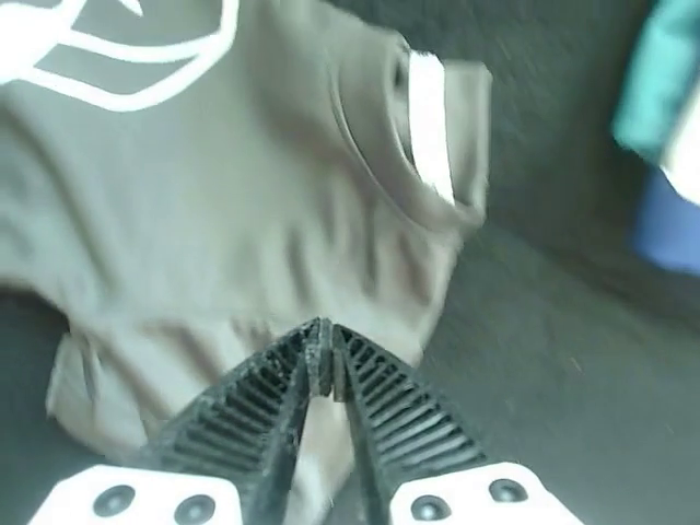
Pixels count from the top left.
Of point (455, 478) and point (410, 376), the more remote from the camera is point (410, 376).
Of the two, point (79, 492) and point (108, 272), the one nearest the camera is point (79, 492).
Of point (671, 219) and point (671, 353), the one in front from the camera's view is point (671, 219).
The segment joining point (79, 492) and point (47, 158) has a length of 12.8 cm.
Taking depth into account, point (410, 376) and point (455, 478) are 2.5 cm apart.
